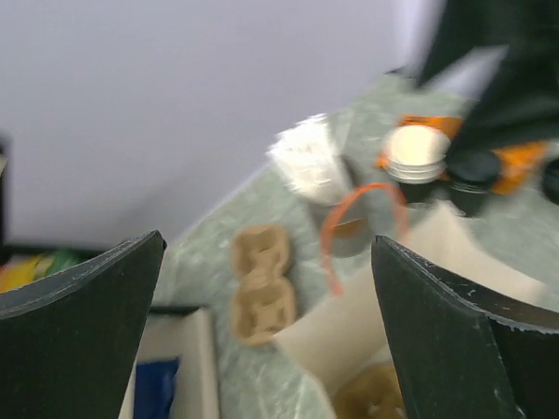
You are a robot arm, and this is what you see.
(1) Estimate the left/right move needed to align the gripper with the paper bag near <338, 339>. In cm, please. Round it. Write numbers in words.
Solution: Right by seven centimetres
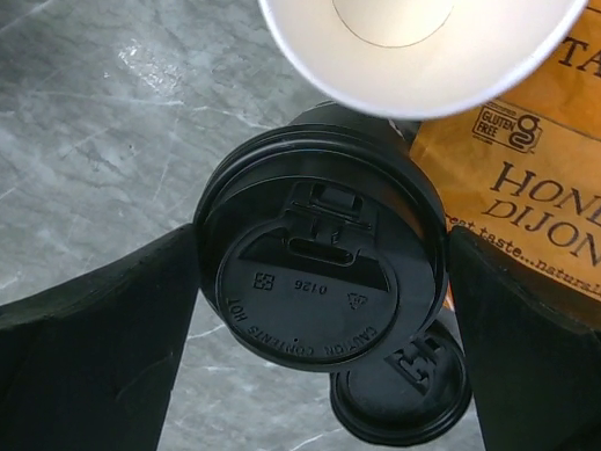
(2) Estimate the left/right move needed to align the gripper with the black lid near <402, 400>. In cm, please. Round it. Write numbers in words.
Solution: Right by five centimetres
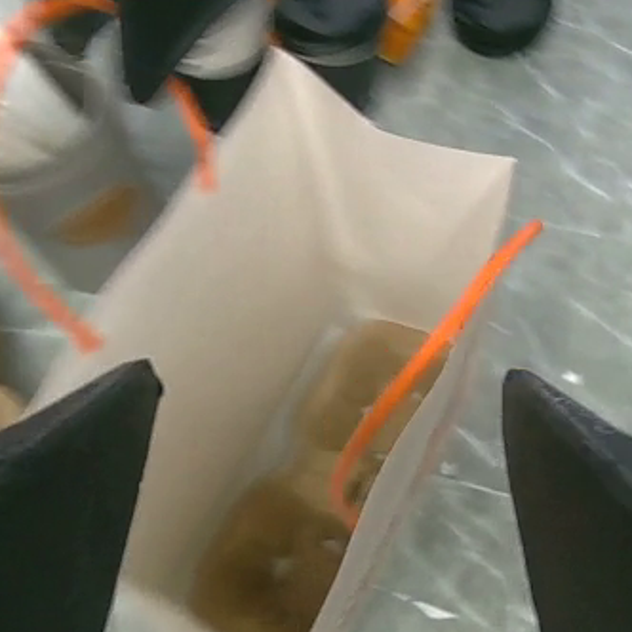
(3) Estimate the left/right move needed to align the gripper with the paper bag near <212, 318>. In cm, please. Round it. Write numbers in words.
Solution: Left by six centimetres
